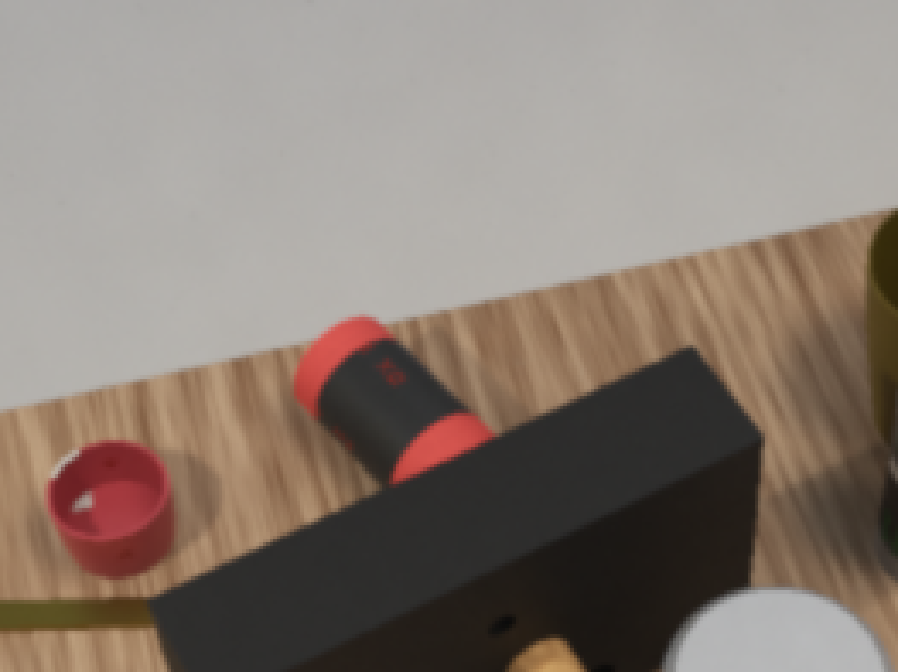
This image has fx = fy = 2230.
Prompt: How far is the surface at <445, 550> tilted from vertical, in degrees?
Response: 90

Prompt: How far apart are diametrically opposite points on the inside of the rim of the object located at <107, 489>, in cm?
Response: 4.3

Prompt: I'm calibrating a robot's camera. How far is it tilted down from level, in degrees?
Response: 50

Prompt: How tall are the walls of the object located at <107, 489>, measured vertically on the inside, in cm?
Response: 2.3

